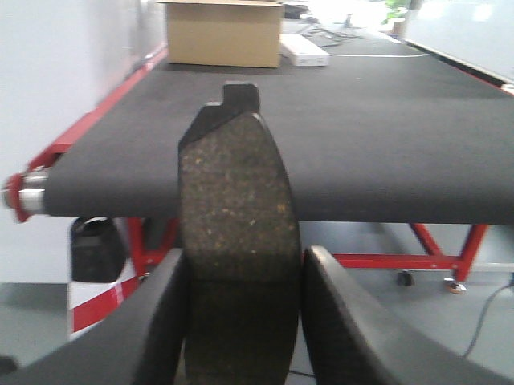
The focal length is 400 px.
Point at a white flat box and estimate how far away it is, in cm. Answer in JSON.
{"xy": [304, 50], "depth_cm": 170.5}
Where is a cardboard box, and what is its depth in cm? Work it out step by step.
Pixel: (223, 33)
Edge pixels: (167, 34), (280, 34)
Size in the image = 280 - 167 = 113 px
Real size ≈ 43.8 cm
Depth = focal length * real size / size in the image = 400 * 43.8 / 113 = 155.0 cm
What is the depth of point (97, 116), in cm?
105.4
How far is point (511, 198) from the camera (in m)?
0.74
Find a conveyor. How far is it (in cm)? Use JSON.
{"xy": [361, 129], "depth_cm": 98.1}
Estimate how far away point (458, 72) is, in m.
1.58
